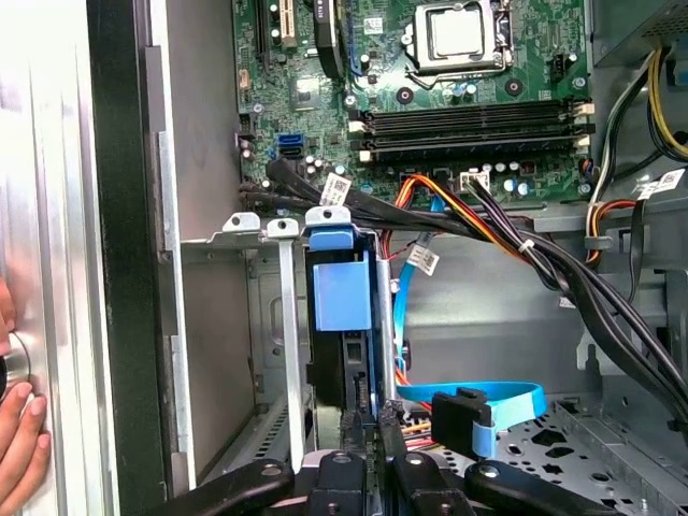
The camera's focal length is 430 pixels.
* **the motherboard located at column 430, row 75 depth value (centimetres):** 29.5
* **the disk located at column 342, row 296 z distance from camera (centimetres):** 16.4
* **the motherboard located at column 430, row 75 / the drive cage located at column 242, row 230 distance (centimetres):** 20.0
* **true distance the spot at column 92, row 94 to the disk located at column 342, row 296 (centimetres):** 11.8
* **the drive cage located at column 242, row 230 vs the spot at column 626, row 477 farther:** spot at column 626, row 477
